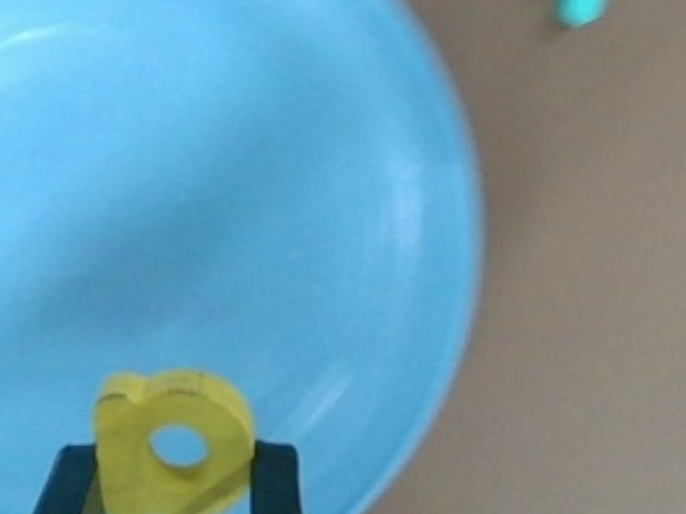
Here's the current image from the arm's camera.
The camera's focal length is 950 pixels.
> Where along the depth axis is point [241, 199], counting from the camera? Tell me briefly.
Roughly 24.6 centimetres.
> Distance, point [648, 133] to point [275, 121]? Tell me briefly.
11.6 centimetres or so.
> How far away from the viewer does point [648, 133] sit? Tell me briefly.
The camera is 28.8 centimetres from point [648, 133].
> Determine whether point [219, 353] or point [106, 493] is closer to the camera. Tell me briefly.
The closer one is point [106, 493].
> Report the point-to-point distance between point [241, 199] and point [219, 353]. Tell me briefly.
Roughly 4.3 centimetres in a straight line.
